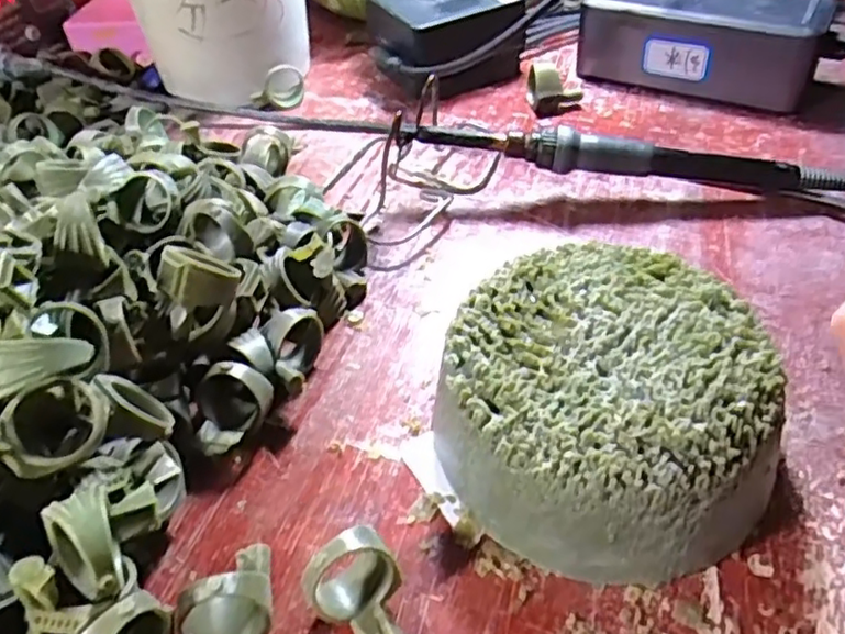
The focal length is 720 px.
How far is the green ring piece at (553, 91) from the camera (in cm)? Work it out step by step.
Opposite edges: (548, 62), (548, 117)
Real size ≈ 3.2 cm
Size in the image = 117 - 62 = 55 px
Depth = focal length * real size / size in the image = 720 * 3.2 / 55 = 41.9 cm
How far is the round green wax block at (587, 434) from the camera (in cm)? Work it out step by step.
Opposite edges: (432, 419), (785, 417)
Real size ≈ 11.5 cm
Size in the image = sqrt((785 - 432)^2 + (419 - 417)^2) = 353 px
Depth = focal length * real size / size in the image = 720 * 11.5 / 353 = 23.5 cm
